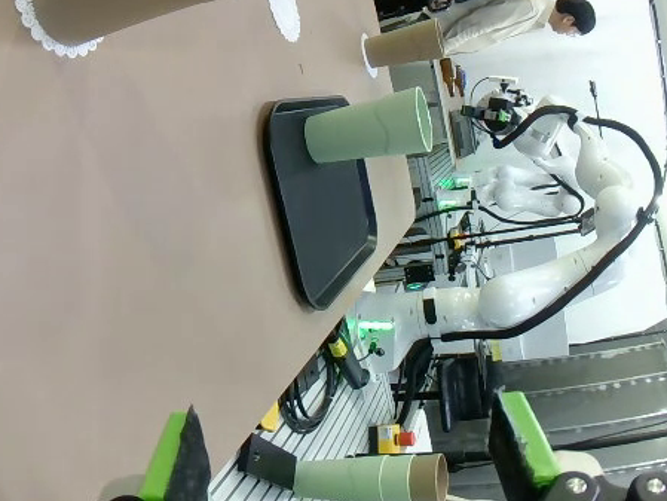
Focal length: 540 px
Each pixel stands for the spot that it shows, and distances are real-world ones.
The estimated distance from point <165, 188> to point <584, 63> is three thousand one hundred ninety-nine millimetres.
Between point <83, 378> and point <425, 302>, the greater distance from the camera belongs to point <425, 302>.
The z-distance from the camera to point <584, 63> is two thousand nine hundred nineteen millimetres.
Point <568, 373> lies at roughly four thousand two hundred eighty-eight millimetres from the camera.
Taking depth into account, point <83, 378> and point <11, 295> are seventy-six millimetres apart.
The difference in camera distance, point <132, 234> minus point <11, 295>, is one hundred nine millimetres.
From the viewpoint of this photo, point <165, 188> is four hundred twenty-four millimetres away.
